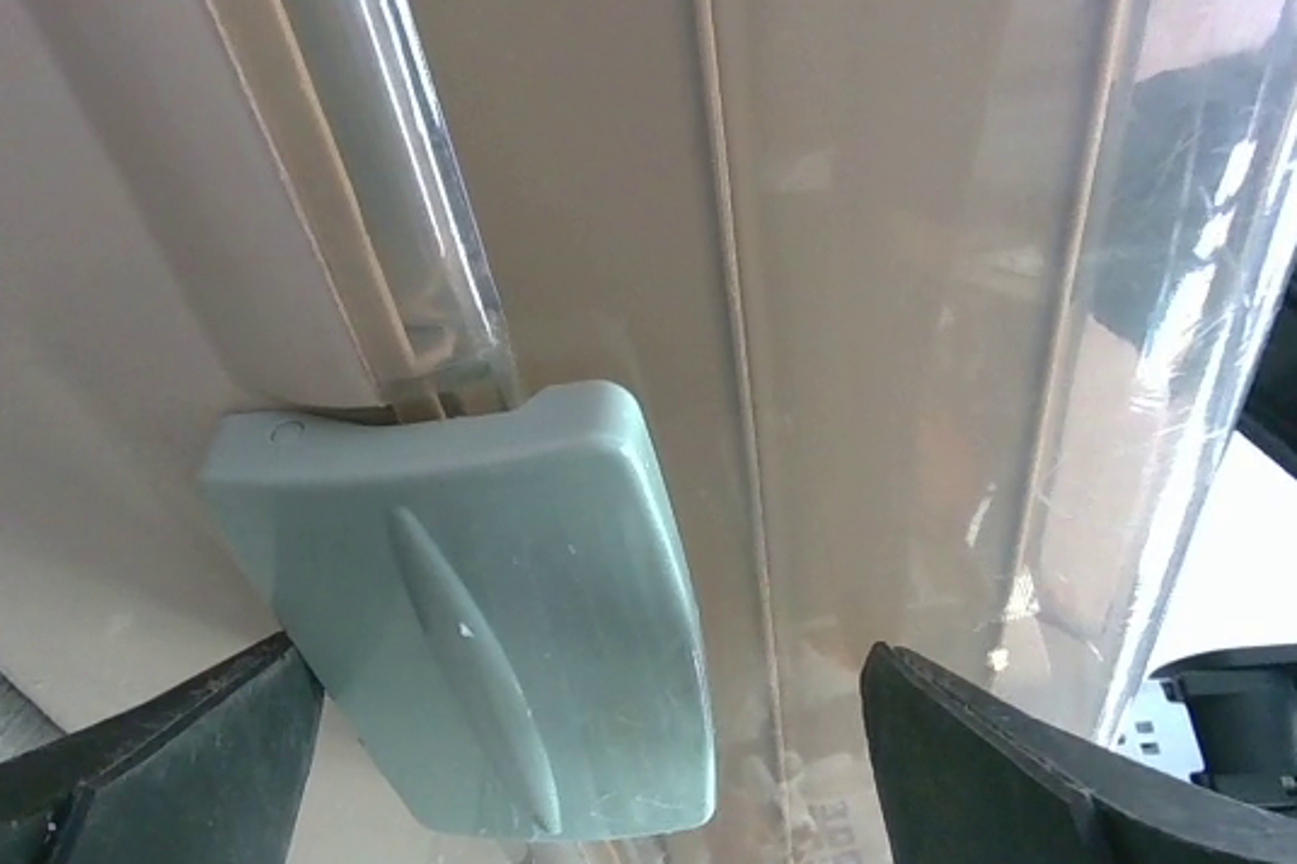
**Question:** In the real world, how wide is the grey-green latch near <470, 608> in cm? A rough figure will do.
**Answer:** roughly 5 cm

